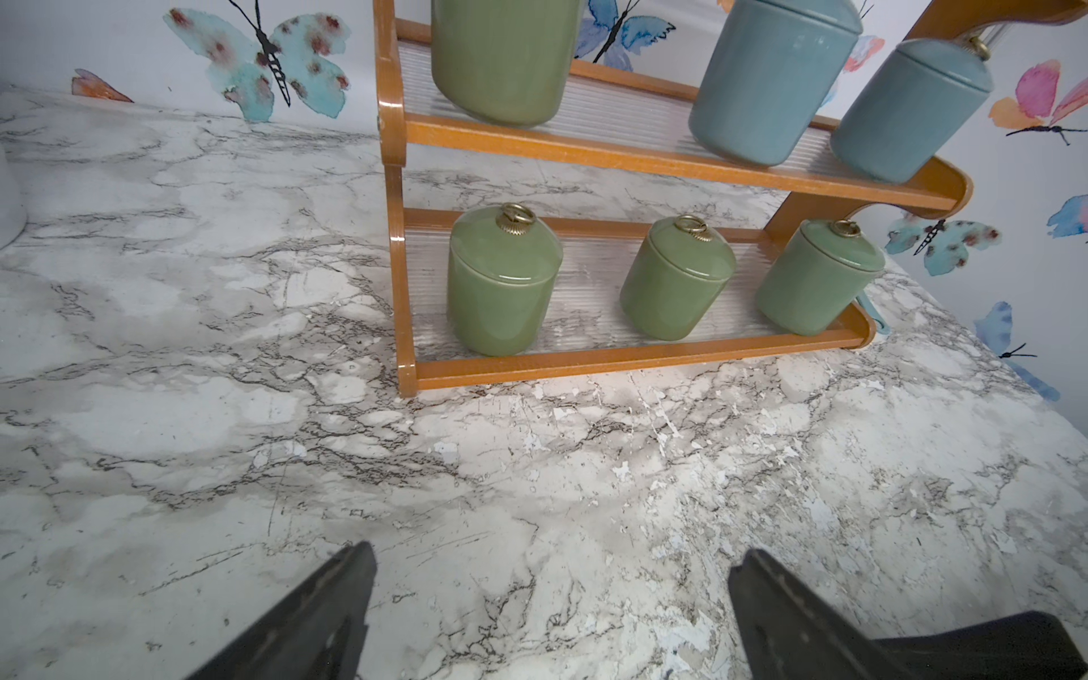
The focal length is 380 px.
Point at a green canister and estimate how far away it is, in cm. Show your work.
Location: (685, 260)
Endpoints: (637, 252), (712, 302)
Apparent span = √((712 − 637)² + (302 − 252)²) = 90 px
Real span ≈ 7.0 cm
Depth = focal length × real span / apparent span = 380 × 7.0 / 90 = 29.6 cm
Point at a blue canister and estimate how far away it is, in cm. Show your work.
Location: (783, 48)
Endpoints: (715, 49), (826, 94)
Apparent span = √((826 − 715)² + (94 − 49)²) = 120 px
Real span ≈ 7.0 cm
Depth = focal length × real span / apparent span = 380 × 7.0 / 120 = 22.2 cm
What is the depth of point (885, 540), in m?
0.297
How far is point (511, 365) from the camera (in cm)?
27.5
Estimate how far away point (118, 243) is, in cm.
28.0
